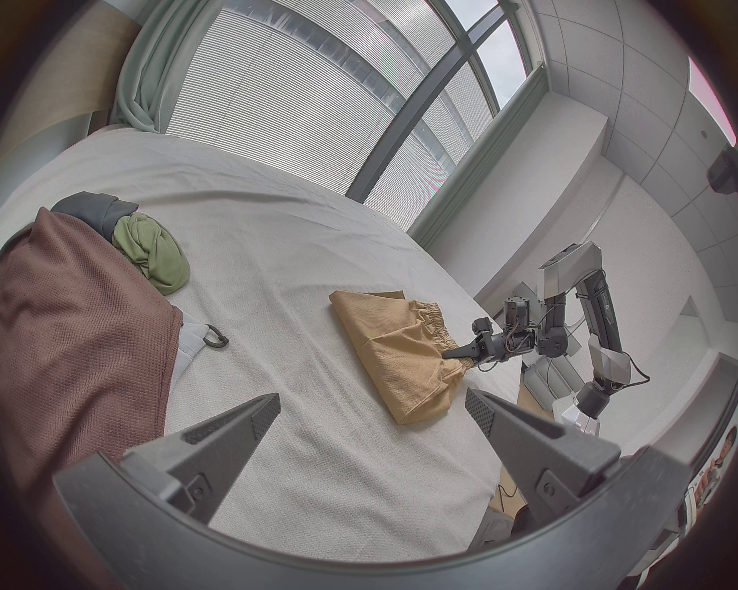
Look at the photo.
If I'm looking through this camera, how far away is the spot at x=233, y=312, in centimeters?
The camera is 22.1cm from the spot at x=233, y=312.
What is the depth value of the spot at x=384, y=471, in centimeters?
The depth is 17.4cm.
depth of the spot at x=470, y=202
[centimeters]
Looks like 192.8cm.
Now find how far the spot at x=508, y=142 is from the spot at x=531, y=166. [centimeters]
About 36.2cm, straight-line.
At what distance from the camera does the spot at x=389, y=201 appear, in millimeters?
It's roughly 1625mm from the lens.
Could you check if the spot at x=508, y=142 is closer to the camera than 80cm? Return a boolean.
false
